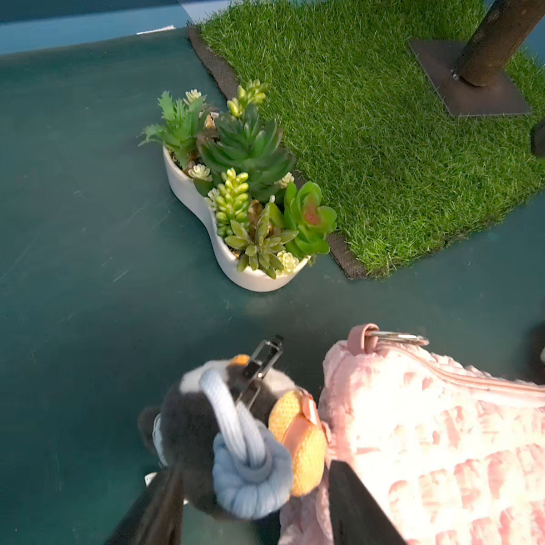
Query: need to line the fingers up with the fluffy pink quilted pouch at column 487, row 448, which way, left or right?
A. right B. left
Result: A. right
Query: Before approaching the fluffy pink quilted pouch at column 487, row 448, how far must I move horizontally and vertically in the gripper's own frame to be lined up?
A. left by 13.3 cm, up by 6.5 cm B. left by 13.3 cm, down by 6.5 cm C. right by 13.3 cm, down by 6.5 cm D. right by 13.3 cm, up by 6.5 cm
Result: C. right by 13.3 cm, down by 6.5 cm
